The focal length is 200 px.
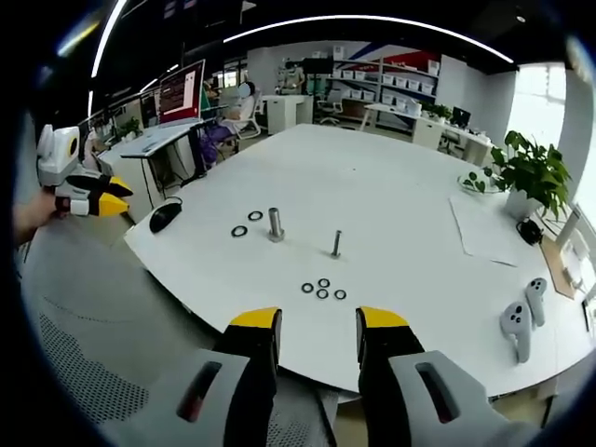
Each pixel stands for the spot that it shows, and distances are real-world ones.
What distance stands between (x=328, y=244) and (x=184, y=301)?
0.937 feet

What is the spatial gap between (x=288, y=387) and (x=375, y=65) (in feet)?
19.891

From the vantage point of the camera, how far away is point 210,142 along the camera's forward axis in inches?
77.03

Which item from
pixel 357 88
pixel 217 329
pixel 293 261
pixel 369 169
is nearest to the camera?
pixel 217 329

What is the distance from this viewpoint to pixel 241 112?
2.177 m

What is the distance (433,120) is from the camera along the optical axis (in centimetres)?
255.1

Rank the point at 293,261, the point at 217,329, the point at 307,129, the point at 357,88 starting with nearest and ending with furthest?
the point at 217,329 → the point at 293,261 → the point at 307,129 → the point at 357,88

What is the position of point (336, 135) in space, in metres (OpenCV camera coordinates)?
(0.136, -0.471, 0.973)

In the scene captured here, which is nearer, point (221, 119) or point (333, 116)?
point (221, 119)

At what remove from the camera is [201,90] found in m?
0.503

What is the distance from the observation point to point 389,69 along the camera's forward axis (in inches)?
146.48

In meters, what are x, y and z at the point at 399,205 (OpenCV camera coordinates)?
(0.231, -0.048, 0.482)

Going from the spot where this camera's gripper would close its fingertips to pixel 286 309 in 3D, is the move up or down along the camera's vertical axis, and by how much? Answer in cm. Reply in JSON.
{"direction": "down", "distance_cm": 7.2}

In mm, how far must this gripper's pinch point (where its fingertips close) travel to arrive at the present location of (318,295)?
171

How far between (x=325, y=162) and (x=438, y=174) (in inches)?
18.32

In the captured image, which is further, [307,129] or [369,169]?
[307,129]

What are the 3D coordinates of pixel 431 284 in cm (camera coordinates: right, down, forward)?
(21.8, 11.0, 29.7)

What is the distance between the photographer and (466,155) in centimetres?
267.5

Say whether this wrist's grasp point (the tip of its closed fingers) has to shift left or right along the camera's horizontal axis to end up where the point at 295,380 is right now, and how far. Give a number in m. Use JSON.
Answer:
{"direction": "left", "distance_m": 0.031}

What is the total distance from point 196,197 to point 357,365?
0.564 metres

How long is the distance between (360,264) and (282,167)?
443 millimetres

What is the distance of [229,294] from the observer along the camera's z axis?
28.4 centimetres

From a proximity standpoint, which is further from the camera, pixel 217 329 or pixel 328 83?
pixel 328 83

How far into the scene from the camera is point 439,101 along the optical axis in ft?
11.611

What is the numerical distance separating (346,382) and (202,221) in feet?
1.447

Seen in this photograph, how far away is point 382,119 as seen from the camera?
181.20 inches

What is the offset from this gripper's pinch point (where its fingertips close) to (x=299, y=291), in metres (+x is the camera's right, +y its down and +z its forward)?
(-0.030, 0.051, 0.170)
